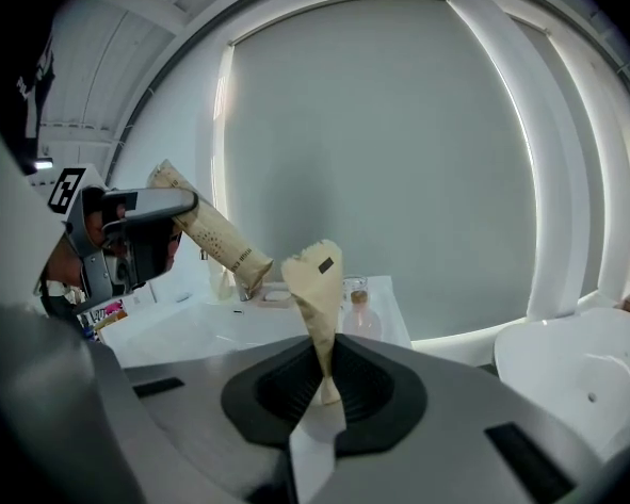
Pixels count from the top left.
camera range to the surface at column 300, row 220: 28.3 in.
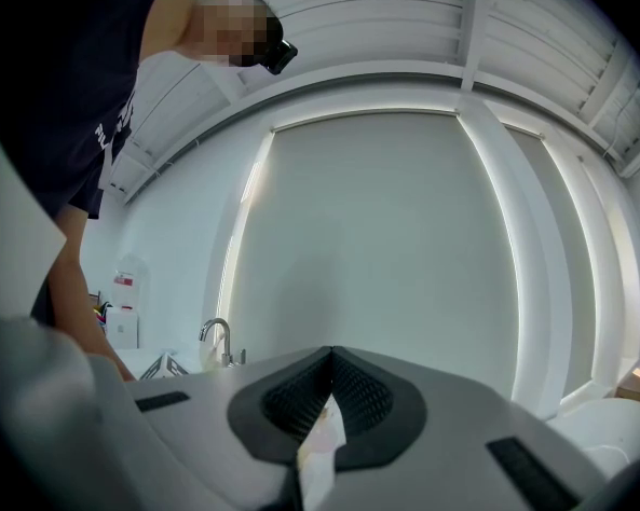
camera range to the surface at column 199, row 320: 31.7 in.
